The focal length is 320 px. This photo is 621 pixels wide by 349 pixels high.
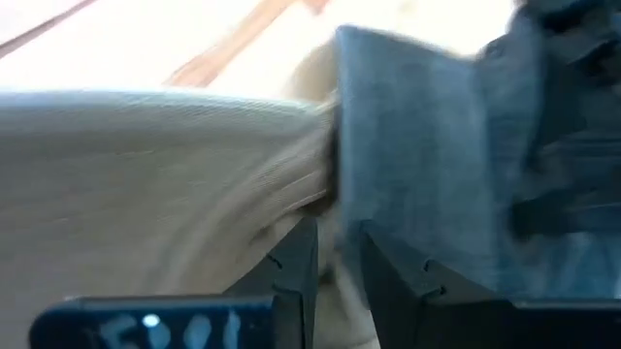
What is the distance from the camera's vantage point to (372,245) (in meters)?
0.086

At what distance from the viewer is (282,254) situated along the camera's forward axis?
0.250 feet

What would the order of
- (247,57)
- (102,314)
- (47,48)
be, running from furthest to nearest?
(247,57), (47,48), (102,314)

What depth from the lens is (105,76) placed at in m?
0.111

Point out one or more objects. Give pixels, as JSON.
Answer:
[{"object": "grey hat", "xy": [427, 154]}, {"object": "tan hat", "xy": [291, 209]}]

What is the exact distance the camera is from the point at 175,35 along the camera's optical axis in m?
0.130

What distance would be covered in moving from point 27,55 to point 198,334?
116mm

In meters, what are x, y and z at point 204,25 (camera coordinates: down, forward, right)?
(-0.067, 0.138, -0.048)

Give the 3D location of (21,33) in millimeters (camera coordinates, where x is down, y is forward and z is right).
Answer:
(-46, 100, -94)

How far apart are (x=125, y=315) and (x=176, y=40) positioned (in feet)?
0.408

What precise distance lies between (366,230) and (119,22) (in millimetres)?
119

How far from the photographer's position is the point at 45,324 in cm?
3.5

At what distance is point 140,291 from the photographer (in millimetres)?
102

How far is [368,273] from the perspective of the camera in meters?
0.091

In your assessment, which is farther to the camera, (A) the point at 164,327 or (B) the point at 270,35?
(B) the point at 270,35

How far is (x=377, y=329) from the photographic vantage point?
0.276ft

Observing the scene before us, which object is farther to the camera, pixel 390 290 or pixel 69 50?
pixel 69 50

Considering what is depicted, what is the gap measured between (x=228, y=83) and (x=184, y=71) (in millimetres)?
18
